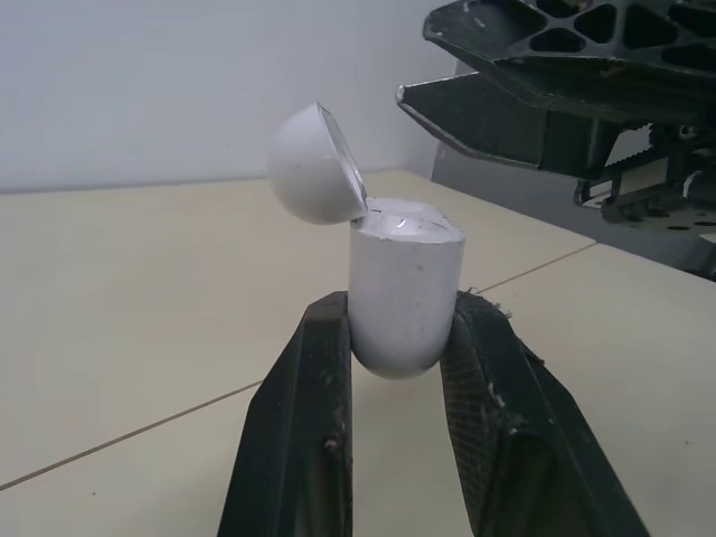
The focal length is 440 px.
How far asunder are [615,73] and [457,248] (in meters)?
0.040

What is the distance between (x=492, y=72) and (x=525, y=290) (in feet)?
1.257

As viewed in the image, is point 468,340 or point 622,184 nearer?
point 468,340

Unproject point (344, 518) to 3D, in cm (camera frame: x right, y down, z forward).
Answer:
(-0.2, 3.5, 6.2)

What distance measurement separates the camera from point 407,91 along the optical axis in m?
0.111

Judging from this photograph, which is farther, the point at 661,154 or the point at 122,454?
the point at 122,454

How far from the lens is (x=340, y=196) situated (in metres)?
0.078

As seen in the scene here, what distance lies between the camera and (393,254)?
0.074 meters

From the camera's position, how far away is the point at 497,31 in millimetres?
82

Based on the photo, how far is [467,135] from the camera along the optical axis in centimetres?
11.6

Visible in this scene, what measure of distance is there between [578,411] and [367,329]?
36 mm

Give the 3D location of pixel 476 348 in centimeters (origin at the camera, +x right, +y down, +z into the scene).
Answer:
(1.9, 1.3, 7.0)

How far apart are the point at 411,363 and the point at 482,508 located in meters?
0.026

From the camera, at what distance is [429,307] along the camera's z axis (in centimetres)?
7.7

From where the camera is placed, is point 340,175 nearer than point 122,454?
Yes

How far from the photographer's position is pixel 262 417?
2.49 inches

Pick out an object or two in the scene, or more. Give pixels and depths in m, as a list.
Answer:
- white earbud case (404, 284): 0.075 m

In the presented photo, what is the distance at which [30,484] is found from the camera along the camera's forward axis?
0.596 ft
